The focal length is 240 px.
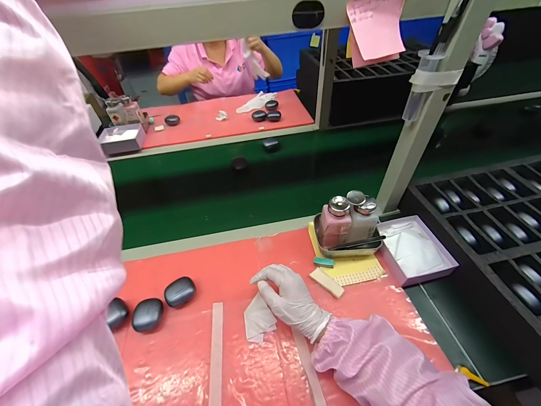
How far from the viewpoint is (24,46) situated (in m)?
0.146

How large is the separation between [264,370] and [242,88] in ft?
4.309

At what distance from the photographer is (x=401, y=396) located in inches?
12.05

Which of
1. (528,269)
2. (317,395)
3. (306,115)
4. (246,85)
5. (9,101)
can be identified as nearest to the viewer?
(9,101)

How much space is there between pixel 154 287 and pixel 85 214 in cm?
39.6

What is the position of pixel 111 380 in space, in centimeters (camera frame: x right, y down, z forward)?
(-8.8, 9.8, 13.0)

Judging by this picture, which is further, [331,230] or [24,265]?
[331,230]

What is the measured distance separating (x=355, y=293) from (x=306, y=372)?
166 mm

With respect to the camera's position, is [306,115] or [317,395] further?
[306,115]

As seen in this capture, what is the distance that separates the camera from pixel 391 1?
318 mm

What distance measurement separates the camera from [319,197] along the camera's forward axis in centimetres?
67.6

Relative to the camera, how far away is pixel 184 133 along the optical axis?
92.5cm

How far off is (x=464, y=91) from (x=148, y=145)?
1261 mm

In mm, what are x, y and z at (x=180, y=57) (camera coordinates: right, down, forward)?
(-451, -729, 1185)

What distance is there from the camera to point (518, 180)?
56.3 cm

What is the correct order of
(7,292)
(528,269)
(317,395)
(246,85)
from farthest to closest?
(246,85) > (528,269) > (317,395) > (7,292)

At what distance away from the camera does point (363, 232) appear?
493 millimetres

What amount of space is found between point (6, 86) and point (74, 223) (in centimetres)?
8.4

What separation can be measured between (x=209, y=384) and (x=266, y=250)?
26.0 cm

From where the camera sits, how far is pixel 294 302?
37.6cm

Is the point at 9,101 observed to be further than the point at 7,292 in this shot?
Yes

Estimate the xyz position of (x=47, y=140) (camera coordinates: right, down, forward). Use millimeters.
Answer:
(-145, -41, 154)

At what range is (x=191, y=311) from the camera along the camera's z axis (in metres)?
0.456
